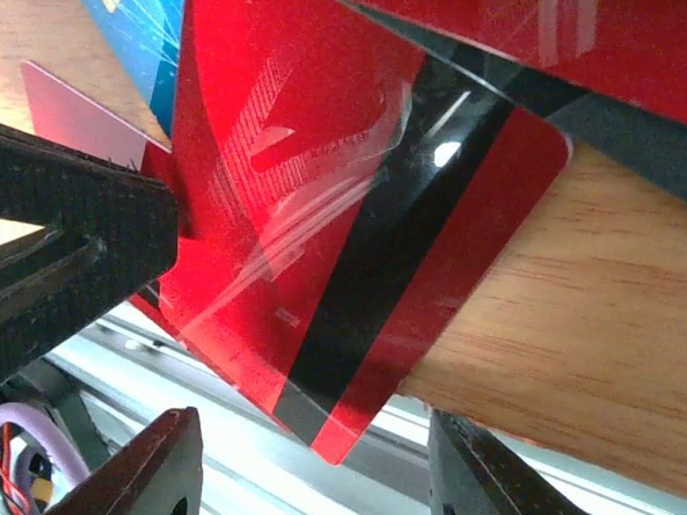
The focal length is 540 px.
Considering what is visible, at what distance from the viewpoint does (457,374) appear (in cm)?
8.0

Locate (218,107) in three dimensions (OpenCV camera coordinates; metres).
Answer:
(-0.019, -0.023, 0.079)

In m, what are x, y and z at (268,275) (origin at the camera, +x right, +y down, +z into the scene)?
(-0.013, 0.003, 0.092)

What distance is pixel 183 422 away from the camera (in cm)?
8.9

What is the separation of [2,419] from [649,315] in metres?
0.245

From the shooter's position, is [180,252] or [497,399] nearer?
[497,399]

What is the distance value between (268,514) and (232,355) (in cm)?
6.1

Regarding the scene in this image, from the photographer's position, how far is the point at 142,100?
3.55 inches

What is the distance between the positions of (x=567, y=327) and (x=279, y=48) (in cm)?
4.9

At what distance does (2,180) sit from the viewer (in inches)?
2.65

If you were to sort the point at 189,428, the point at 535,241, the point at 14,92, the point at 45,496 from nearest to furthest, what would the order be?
1. the point at 535,241
2. the point at 189,428
3. the point at 14,92
4. the point at 45,496

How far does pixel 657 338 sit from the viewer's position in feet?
0.195

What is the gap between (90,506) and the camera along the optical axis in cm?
6.0

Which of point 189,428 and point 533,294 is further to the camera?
point 189,428

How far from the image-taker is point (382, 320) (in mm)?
81

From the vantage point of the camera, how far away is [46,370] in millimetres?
201

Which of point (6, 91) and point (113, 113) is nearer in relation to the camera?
point (113, 113)

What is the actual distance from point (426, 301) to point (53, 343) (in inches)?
2.29

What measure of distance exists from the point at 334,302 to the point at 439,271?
0.070 ft

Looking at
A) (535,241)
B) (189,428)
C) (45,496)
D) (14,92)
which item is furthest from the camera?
(45,496)

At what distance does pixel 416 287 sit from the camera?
7.4cm

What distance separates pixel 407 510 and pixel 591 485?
38mm

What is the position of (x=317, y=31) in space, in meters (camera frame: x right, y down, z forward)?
(-0.003, -0.027, 0.063)
